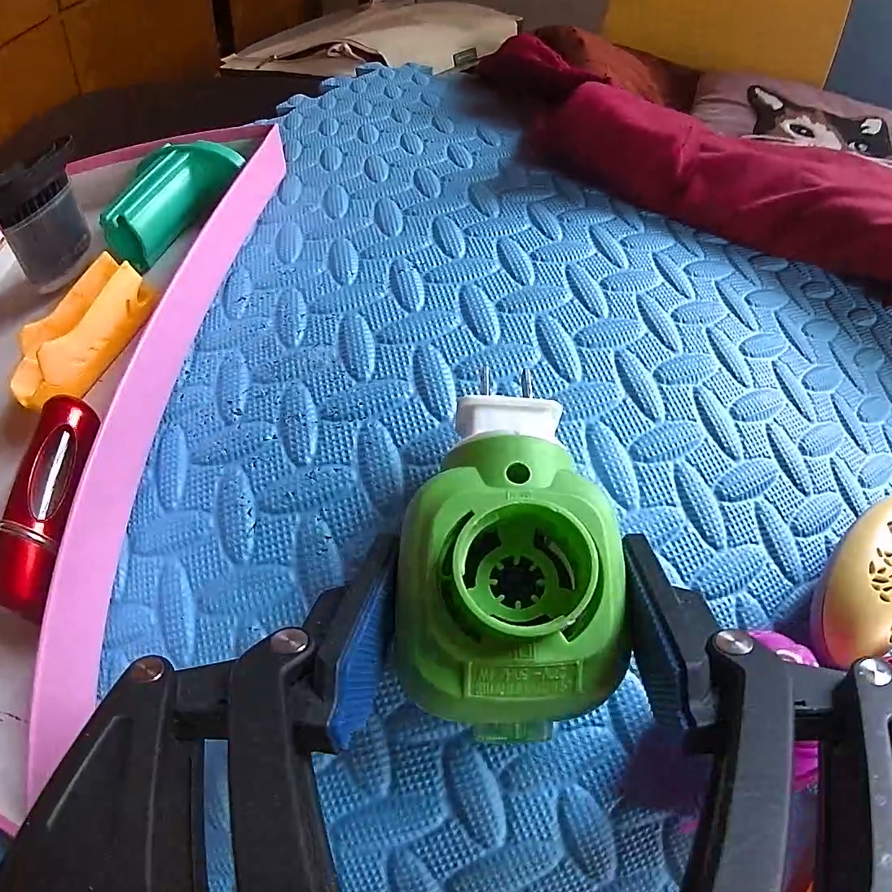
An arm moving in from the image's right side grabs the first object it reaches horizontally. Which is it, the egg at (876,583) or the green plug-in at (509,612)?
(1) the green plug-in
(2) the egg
(2) the egg
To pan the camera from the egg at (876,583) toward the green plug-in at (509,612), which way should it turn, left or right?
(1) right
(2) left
(2) left
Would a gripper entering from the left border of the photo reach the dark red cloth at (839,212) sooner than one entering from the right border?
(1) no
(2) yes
(1) no
